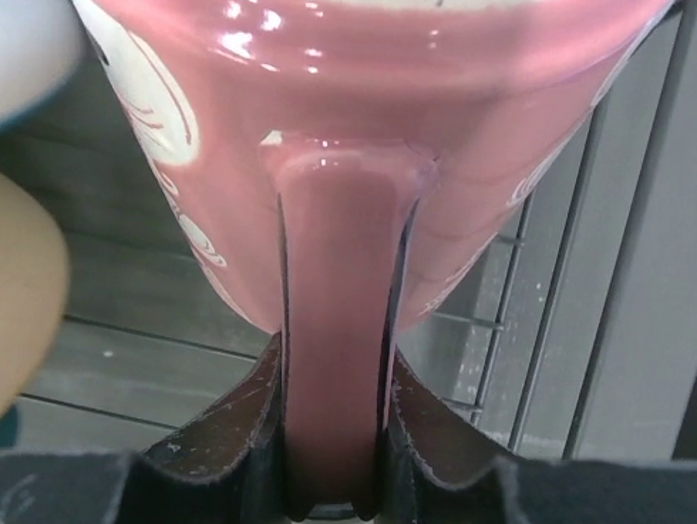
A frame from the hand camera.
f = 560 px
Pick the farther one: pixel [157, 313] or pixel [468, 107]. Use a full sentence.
Of pixel [157, 313] and pixel [468, 107], the one farther from the camera is pixel [157, 313].
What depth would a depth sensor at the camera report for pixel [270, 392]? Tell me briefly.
Judging by eye, pixel [270, 392] is 0.101 m from the camera.
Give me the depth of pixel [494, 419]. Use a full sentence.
In this image, the depth of pixel [494, 419] is roughly 0.218 m.
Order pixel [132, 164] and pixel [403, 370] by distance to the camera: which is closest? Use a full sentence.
The nearer to the camera, of pixel [132, 164] and pixel [403, 370], is pixel [403, 370].
